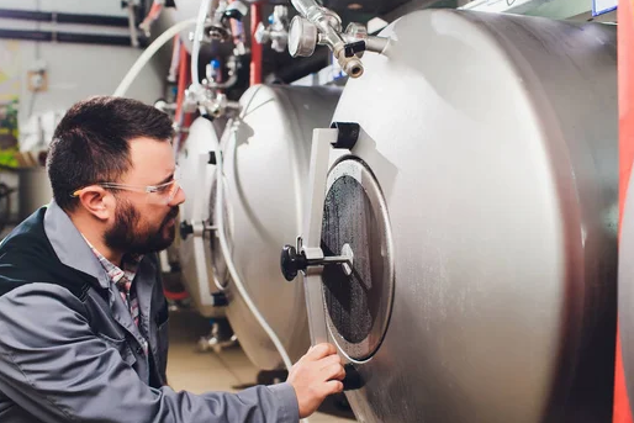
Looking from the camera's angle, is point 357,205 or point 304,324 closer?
point 357,205

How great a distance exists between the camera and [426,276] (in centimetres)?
92

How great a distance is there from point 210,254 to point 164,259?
93cm

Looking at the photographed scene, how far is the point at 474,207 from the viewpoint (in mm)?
843

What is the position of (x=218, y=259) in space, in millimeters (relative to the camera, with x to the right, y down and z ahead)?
(-308, 151, 2161)

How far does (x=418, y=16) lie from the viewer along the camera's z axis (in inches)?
41.3

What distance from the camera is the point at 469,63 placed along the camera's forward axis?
2.96 feet

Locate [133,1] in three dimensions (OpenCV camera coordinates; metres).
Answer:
(-1.11, -1.27, 4.19)

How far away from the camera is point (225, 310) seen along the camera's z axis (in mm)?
2380

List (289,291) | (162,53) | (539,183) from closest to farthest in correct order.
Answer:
(539,183), (289,291), (162,53)

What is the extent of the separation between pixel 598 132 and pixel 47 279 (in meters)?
0.79

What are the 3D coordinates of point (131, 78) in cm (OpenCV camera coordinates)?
(-58, -41, 215)

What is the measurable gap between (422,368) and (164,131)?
0.60m

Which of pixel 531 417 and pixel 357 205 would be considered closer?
pixel 531 417

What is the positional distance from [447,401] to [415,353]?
0.26 ft

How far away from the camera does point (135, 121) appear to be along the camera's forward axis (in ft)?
3.82

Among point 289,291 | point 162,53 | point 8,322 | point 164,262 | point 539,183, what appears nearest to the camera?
point 539,183

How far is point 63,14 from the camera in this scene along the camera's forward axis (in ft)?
13.5

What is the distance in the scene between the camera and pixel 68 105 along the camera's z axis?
4156mm

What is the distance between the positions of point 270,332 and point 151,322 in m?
0.25

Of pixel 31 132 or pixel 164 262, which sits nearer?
pixel 164 262

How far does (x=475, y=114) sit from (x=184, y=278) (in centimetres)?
214

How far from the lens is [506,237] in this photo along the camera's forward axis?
0.80 metres
